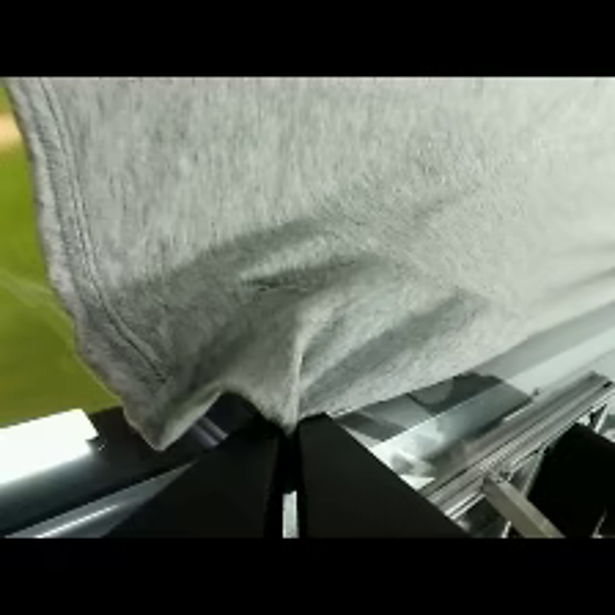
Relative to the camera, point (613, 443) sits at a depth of 26 in.
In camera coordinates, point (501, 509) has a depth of 21 in.
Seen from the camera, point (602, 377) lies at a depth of 30 in.
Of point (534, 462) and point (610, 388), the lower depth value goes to point (534, 462).
